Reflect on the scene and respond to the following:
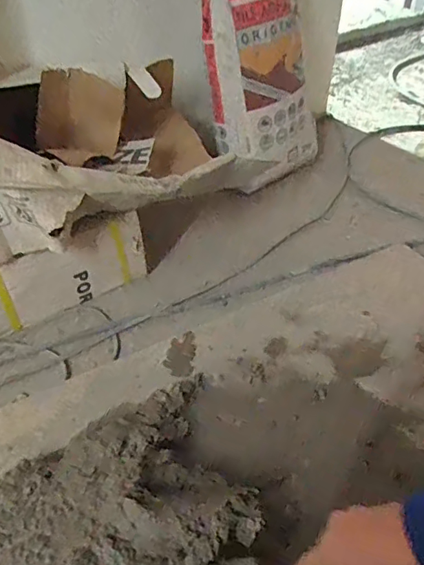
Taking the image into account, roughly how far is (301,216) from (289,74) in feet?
1.002

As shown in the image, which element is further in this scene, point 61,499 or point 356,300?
point 356,300

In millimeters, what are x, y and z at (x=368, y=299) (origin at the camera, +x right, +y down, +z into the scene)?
(282, 32, 885)

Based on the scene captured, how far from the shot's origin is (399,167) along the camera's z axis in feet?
4.349

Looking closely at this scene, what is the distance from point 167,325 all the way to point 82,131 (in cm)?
39.3

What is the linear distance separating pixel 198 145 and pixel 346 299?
1.545 feet

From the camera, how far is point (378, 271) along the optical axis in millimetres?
942

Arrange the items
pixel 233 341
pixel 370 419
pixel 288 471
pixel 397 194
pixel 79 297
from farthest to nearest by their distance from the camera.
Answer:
pixel 397 194, pixel 79 297, pixel 233 341, pixel 370 419, pixel 288 471

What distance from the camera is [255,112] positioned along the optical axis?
1115 mm

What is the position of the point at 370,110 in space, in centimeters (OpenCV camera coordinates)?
(50.5, -54.4, 160.0)

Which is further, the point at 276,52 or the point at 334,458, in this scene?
the point at 276,52

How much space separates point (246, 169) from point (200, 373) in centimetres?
37.5

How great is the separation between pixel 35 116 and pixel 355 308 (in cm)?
65.3

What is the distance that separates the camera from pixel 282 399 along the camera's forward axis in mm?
718

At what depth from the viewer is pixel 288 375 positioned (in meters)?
0.751

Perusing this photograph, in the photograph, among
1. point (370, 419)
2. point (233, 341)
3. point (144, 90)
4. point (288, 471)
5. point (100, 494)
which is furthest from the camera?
point (144, 90)

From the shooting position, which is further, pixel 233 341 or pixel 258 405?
pixel 233 341

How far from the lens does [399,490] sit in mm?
613

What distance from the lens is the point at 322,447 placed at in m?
0.657

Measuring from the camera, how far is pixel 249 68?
105.3cm

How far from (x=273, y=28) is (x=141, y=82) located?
0.291 meters

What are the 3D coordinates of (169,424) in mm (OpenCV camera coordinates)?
(-57, 195, 674)

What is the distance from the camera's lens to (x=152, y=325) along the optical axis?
0.872 m
